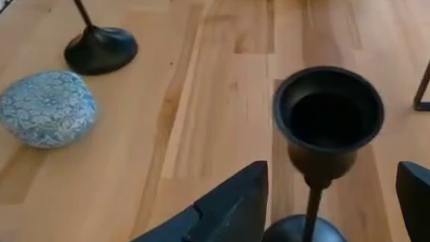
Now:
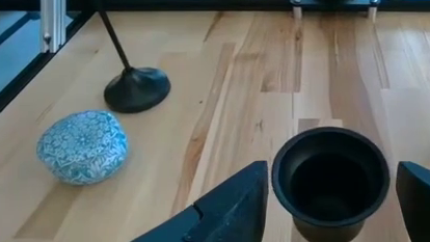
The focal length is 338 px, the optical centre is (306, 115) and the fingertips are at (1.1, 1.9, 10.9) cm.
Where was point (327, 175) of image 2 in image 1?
[320, 115]
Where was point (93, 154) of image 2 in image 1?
[61, 115]
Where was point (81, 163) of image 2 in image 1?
[47, 125]
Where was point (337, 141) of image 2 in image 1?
[333, 81]
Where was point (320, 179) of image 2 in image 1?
[313, 119]
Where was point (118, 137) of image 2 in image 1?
[86, 98]
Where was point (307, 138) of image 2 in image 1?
[306, 76]
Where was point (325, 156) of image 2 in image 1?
[322, 95]
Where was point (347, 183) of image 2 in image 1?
[339, 123]
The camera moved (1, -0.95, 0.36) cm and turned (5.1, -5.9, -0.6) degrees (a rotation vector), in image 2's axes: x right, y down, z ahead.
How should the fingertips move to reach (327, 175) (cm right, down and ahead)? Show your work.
Match in image 1: (320, 115)
Lens distortion: small
With the camera's turn undone = (320, 115) rotated by (-5.1, 5.9, 0.6) degrees = (355, 146)
Disparity in y = 146 − 175 = -29 px
Pixels from centre = 146 − 115 = 31 px
Depth = (focal length × move down − pixels from centre × move ahead) ÷ disparity = (338 × (-0.95) − 31 × 0.36) ÷ (-29) = (-321.1 − 11.16) ÷ (-29) = -332.26 ÷ (-29) = 11.5 cm
Right of the camera = (x − centre x) × depth ÷ focal length = (327 − 306) × 11.5 ÷ 338 = 0.7 cm
Down from the camera = (y − centre y) × depth ÷ focal length = (175 − 115) × 11.5 ÷ 338 = 2.0 cm
Offset = (right, down, depth) − fingertips = (0.7, 2.0, 11.5) − (1.1, 1.9, 10.9) = (-0.4, 0.1, 0.6) cm
Between the fingers? yes
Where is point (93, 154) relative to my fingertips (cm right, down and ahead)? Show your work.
Match in image 1: (61, 115)
Lens distortion: small, but the point shifts too little to triangulate reliably
Depth by eye ≈ 26.6 cm
Right of the camera ≈ -17.0 cm
Down from the camera ≈ 3.1 cm
Offset = (right, down, depth) − fingertips = (-17.0, 3.1, 26.6) − (1.1, 1.9, 10.9) = (-18.1, 1.2, 15.7) cm
Between the fingers? no
